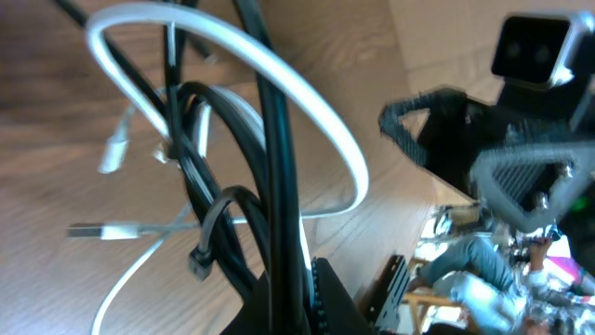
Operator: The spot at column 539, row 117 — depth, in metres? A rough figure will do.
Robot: 0.20 metres or so.
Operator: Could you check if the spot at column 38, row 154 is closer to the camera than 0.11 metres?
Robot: No.
